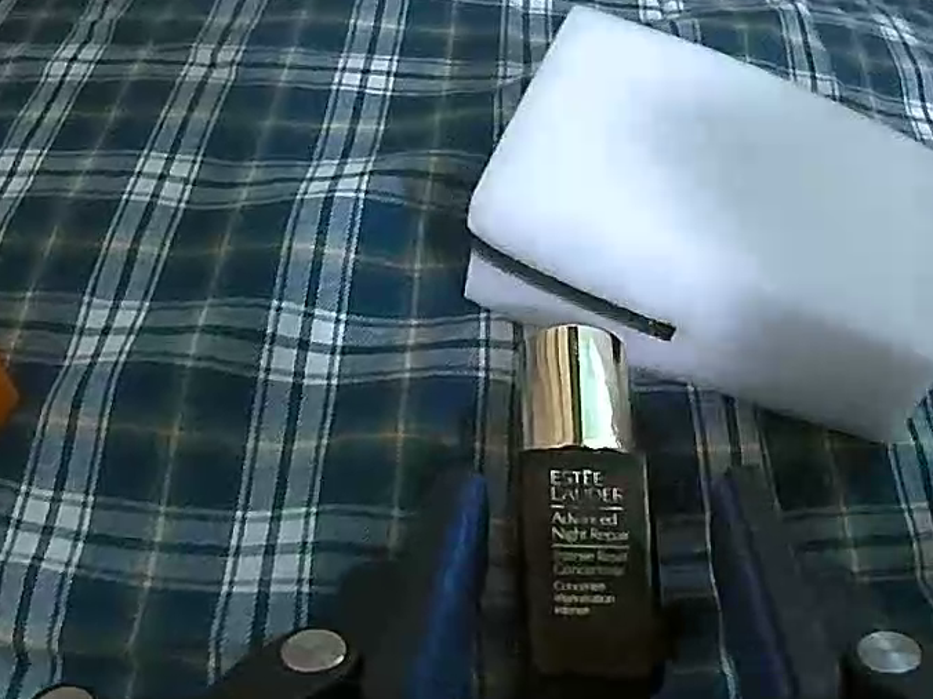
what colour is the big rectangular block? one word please white
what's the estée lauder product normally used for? skin care
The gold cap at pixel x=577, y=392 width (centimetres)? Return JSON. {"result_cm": 1.6}
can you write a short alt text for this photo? a small cosmetic bottle sits between gripper jaws on plaid fabric, next to a pale block.
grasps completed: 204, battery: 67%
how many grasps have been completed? 204 grasps have been completed.
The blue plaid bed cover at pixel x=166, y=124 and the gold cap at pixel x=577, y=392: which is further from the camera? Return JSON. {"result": "blue plaid bed cover"}
